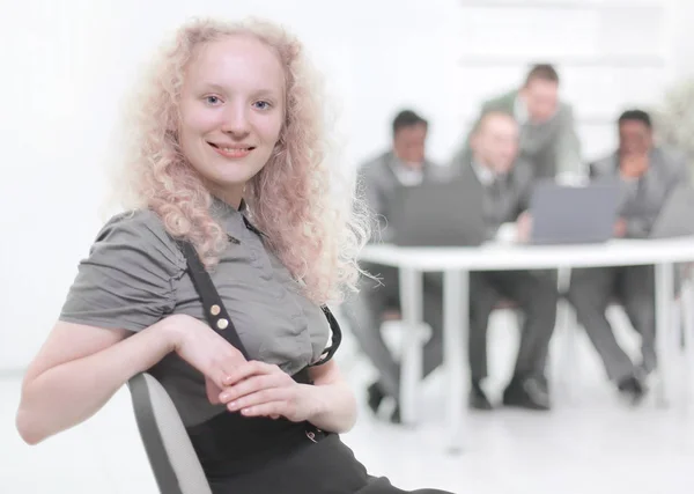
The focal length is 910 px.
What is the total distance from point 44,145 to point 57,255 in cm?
53

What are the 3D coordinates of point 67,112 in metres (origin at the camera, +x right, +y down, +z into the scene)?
(-1.34, -0.64, 4.34)

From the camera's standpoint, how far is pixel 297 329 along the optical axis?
1.03 metres

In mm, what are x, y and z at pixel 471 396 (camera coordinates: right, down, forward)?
(510, 612, 3723)

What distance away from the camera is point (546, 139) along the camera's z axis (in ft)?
14.9

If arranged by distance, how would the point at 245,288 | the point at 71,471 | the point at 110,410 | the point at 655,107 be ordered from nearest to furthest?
the point at 245,288, the point at 71,471, the point at 110,410, the point at 655,107

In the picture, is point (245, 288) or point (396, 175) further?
point (396, 175)

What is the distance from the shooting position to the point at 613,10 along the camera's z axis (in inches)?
225

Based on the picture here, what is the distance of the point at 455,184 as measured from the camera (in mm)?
3102

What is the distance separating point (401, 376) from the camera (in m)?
3.50

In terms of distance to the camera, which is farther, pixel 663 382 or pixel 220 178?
pixel 663 382

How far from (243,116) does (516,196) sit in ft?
10.5

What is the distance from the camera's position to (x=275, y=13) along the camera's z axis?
4.71 m

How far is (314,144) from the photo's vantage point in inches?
45.2

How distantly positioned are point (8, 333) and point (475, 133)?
2414 millimetres

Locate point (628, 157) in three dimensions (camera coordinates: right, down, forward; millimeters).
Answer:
(1289, -407, 4152)

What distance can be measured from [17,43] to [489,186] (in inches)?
90.9

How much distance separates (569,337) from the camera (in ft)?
13.1

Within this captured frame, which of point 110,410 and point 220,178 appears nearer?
point 220,178

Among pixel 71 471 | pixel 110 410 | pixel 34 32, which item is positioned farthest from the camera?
pixel 34 32

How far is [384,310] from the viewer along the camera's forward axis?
3.54 m

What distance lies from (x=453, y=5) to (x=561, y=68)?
0.90 m

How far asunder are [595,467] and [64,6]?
10.4 ft
